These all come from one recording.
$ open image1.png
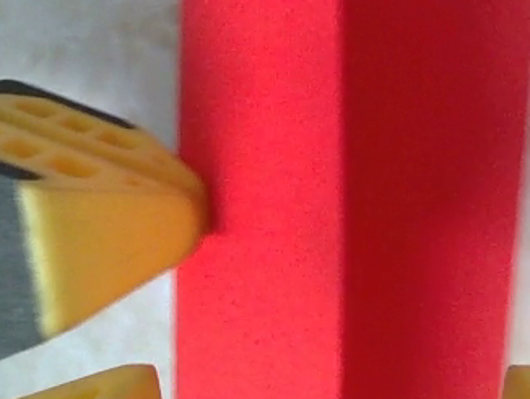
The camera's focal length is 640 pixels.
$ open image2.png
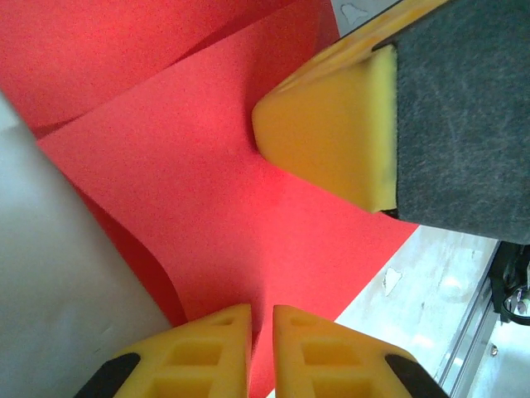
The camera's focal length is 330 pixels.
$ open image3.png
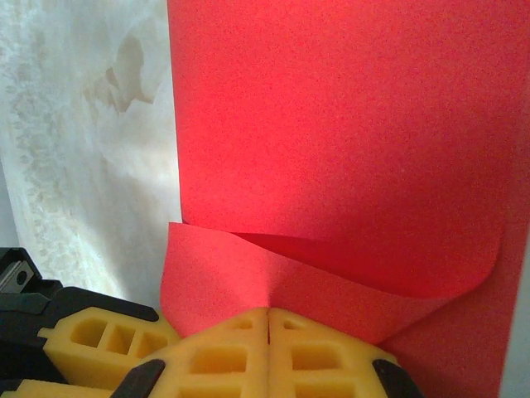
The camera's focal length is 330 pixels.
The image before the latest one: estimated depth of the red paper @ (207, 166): 8.2 centimetres
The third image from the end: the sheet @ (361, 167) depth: 16.3 centimetres
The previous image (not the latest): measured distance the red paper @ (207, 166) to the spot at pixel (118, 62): 3.0 centimetres
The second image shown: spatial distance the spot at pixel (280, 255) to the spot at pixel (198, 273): 2.9 centimetres
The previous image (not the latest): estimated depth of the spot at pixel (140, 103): 7.0 centimetres
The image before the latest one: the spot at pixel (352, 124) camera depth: 6.4 centimetres
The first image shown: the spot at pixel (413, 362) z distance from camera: 15.4 centimetres
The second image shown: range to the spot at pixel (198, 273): 8.4 centimetres
